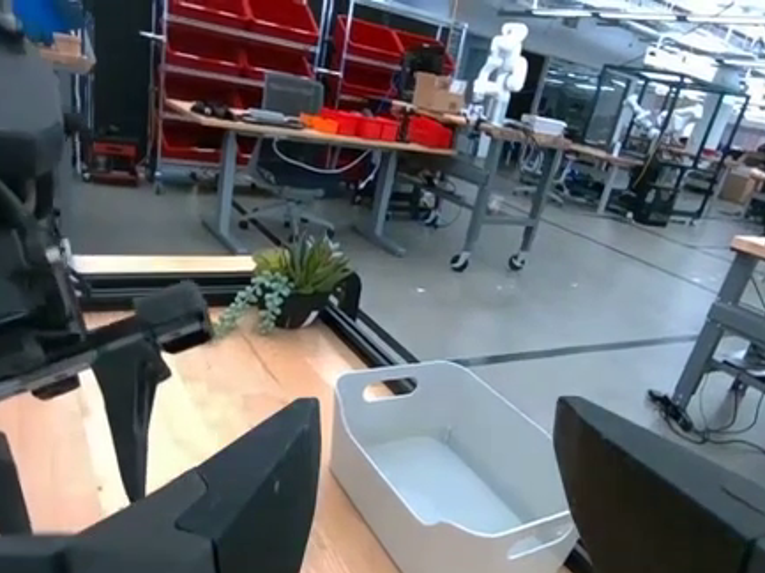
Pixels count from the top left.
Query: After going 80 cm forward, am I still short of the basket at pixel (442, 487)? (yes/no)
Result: No.
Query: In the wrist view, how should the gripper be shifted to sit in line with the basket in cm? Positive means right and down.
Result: (+4.2, +24.6)
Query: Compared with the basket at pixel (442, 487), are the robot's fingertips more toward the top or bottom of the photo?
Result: Top.
